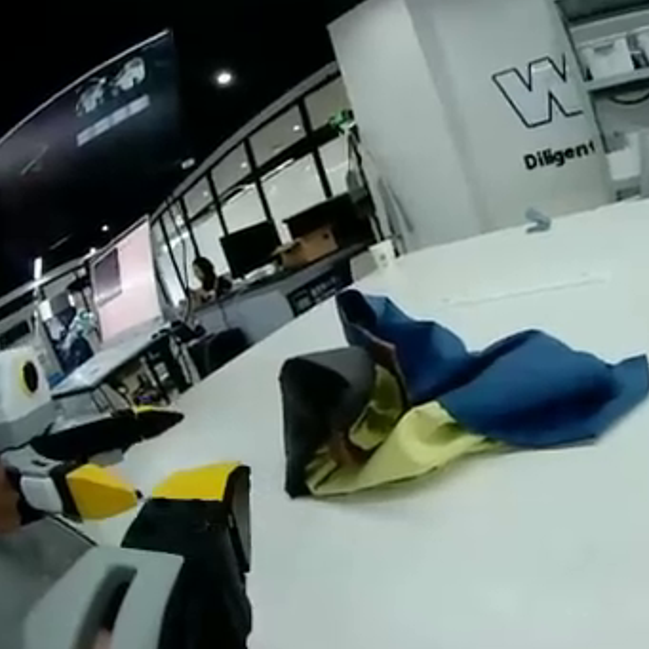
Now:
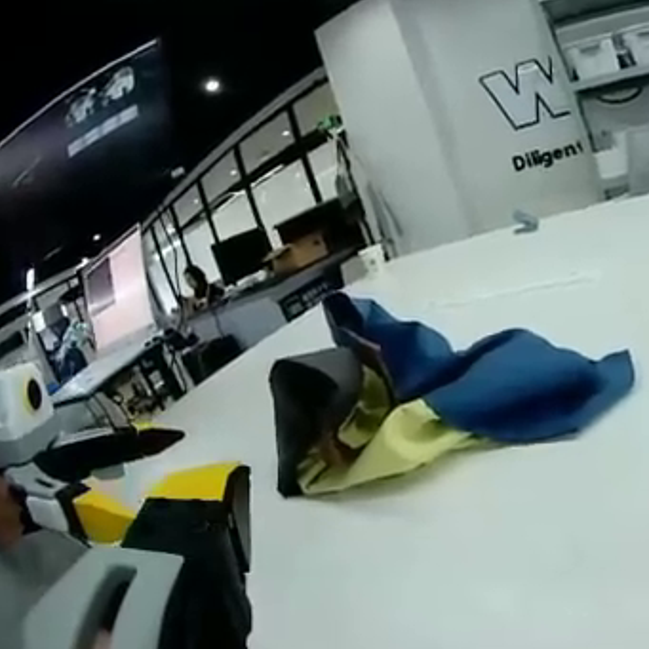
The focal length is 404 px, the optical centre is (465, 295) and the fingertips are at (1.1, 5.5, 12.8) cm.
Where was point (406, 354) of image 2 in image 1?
[421, 354]
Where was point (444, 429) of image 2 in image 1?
[459, 432]
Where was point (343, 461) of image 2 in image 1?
[354, 462]
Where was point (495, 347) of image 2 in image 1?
[511, 349]
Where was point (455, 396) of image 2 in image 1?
[471, 399]
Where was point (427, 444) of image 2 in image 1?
[441, 447]
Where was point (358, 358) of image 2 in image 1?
[372, 357]
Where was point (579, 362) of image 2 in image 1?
[596, 366]
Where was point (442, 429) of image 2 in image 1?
[457, 432]
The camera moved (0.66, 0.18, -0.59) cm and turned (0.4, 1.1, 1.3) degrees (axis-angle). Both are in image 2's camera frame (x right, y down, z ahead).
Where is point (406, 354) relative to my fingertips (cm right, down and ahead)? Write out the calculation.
In image 1: (421, 354)
Lens distortion: small
With the camera's turn undone = (421, 354) rotated by (-0.4, -1.1, -1.3) degrees = (414, 358)
Disparity in x = 414 - 406 = 8 px, too small to triangulate
Depth ≈ 32.5 cm
Right of the camera = (x - centre x) * depth / focal length = (406 - 465) * 32.5 / 404 = -4.7 cm
Down from the camera = (y - centre y) * depth / focal length = (354 - 295) * 32.5 / 404 = 4.7 cm
Offset = (right, down, depth) - fingertips = (-4.7, 4.7, 32.5) - (1.1, 5.5, 12.8) = (-5.8, -0.8, 19.7) cm
Would closing now pinch that exact spot? no
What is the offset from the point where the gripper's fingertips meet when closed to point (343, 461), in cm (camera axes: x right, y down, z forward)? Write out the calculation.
In image 1: (354, 462)
Lens distortion: too large to triangulate
Depth ≈ 27.1 cm
Right of the camera ≈ -9.0 cm
Down from the camera ≈ 12.3 cm
Offset = (right, down, depth) - fingertips = (-9.0, 12.3, 27.1) - (1.1, 5.5, 12.8) = (-10.1, 6.8, 14.3) cm
Would closing now pinch that exact spot? no
